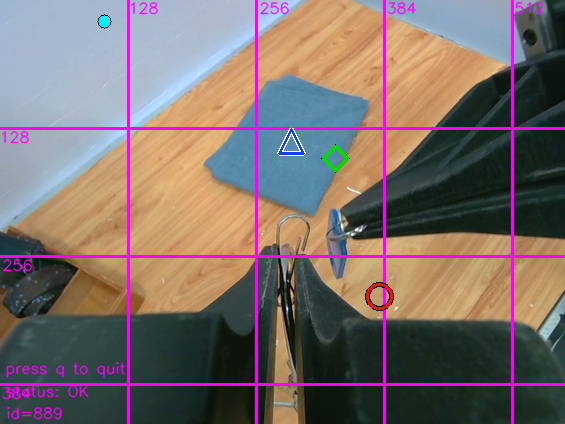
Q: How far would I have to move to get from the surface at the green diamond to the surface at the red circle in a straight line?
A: It's about 22.3cm.
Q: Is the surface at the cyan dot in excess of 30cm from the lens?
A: Yes.
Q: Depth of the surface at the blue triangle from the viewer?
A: Approximately 58.2cm.
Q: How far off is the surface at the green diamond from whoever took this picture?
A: About 55.0cm.
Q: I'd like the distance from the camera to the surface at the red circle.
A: Close to 45.9cm.
